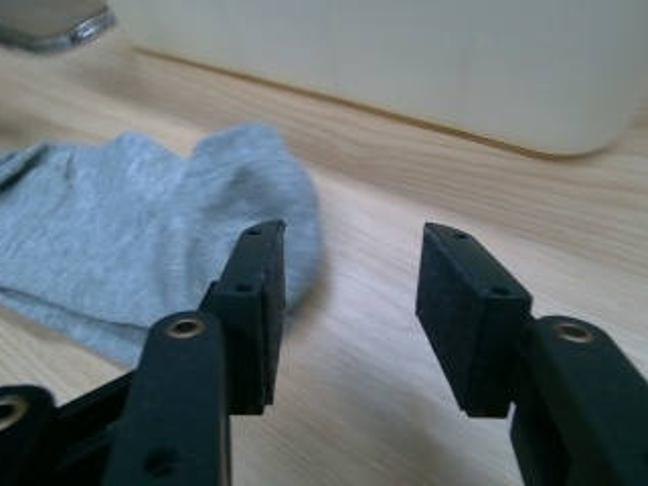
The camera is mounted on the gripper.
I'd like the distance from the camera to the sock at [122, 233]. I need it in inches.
Approximately 6.3 inches
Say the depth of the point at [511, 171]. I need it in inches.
Approximately 6.7 inches
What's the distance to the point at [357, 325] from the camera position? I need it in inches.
Approximately 5.4 inches
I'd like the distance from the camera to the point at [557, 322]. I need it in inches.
Approximately 2.8 inches
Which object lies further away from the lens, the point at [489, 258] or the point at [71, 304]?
The point at [71, 304]
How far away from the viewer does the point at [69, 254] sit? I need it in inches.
Approximately 6.2 inches
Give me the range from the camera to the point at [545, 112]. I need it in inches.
Approximately 6.0 inches
